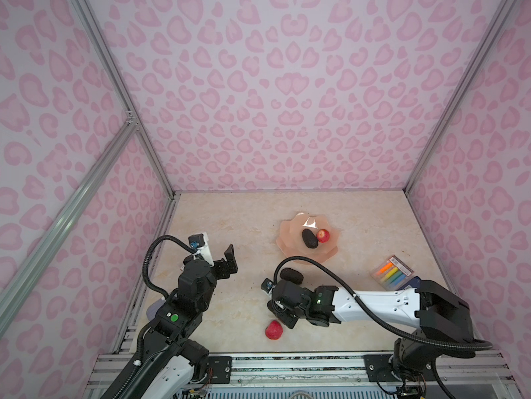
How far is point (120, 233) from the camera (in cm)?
90.5
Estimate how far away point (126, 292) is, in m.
0.93
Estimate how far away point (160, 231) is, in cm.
114.6
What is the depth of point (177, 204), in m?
1.20
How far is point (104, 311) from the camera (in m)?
0.81
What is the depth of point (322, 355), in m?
0.78
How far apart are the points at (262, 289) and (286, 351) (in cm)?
24.1
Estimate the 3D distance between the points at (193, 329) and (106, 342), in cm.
49.7
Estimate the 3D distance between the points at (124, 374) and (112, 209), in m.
0.59
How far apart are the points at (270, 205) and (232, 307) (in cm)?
49.8
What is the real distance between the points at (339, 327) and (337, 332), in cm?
2.1
